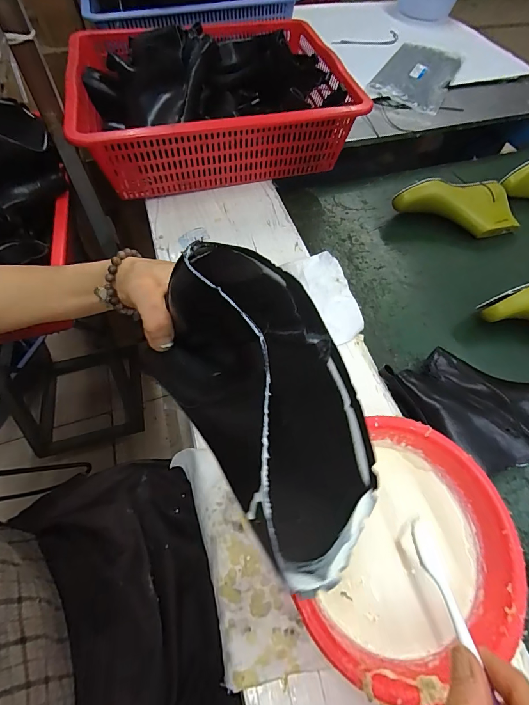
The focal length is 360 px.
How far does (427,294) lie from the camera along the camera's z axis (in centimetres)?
58.2

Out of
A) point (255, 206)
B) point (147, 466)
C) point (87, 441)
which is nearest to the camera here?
point (147, 466)

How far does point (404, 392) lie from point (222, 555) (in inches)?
10.45

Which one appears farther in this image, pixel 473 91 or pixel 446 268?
pixel 473 91

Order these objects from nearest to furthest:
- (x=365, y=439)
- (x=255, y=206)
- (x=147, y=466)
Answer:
(x=365, y=439), (x=147, y=466), (x=255, y=206)

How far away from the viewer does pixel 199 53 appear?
20.73 inches

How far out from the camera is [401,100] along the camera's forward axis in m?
0.782

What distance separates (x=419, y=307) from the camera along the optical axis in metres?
0.566

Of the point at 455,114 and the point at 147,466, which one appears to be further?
the point at 455,114

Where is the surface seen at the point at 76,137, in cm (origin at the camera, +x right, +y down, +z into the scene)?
(-26.1, -30.2, 45.8)

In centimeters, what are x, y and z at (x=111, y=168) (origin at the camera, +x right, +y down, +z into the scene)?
(-23.8, -29.2, 52.3)

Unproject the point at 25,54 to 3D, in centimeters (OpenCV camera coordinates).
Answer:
(-30.9, -38.6, 40.8)

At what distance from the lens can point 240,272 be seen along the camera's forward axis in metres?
0.260

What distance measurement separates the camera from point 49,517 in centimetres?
42.4

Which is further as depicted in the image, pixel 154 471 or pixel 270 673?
pixel 154 471

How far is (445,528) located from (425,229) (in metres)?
0.506

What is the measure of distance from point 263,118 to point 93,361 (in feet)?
3.407

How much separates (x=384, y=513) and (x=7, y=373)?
1003 mm

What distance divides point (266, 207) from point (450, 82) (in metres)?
0.696

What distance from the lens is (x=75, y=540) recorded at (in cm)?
42.4

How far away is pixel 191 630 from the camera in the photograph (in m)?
0.432

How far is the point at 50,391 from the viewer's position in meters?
1.266

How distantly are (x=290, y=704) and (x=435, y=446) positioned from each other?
0.241m
